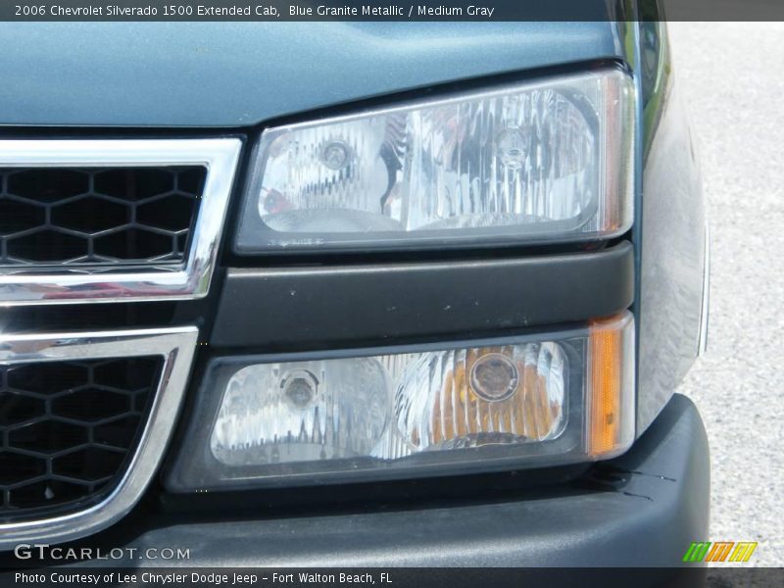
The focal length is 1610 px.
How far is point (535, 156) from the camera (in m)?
1.56
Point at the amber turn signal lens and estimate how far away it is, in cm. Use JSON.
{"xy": [610, 386], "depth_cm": 159.4}
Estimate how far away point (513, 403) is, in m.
1.60
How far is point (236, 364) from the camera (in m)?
1.55
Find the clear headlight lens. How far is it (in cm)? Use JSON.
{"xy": [413, 412], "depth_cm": 159.5}
